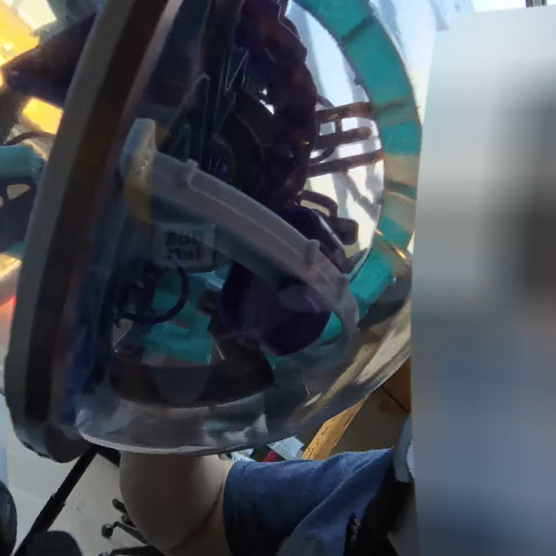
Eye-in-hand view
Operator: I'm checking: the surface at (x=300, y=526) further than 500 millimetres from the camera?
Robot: No.
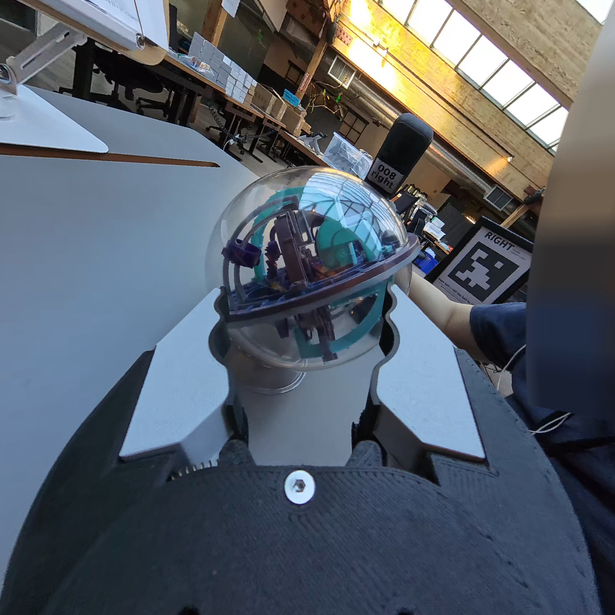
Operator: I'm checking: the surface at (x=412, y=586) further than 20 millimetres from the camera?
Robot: Yes.
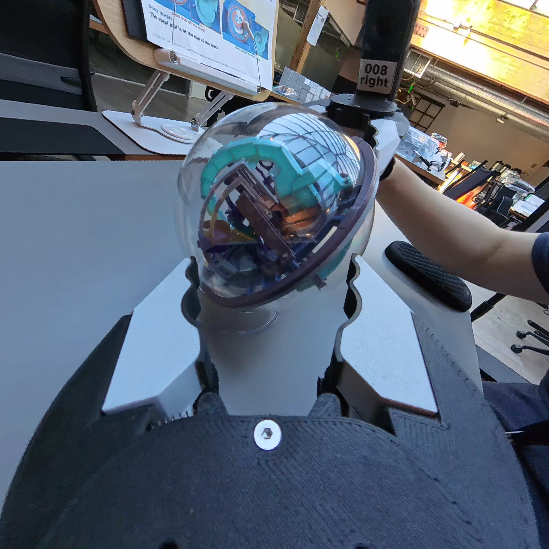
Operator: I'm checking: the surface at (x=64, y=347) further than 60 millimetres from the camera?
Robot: Yes.
